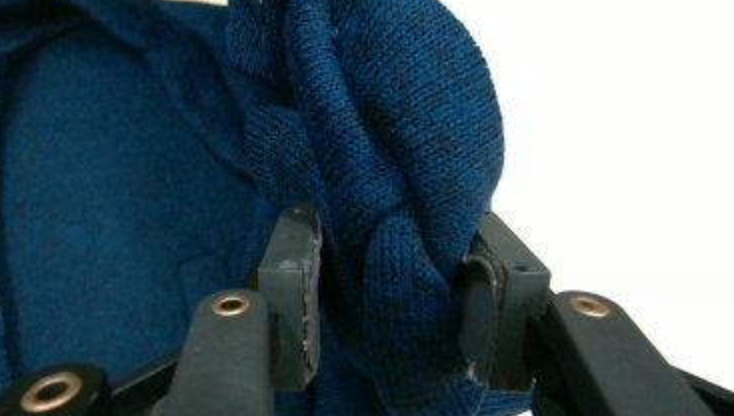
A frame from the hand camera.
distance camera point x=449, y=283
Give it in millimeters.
~88 mm
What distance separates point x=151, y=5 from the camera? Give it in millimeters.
~189 mm
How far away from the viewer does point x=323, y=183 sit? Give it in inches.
~3.6 in
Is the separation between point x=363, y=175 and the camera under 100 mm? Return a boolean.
true
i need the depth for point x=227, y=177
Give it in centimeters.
~17.7 cm
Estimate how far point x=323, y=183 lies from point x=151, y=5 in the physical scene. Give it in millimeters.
~156 mm
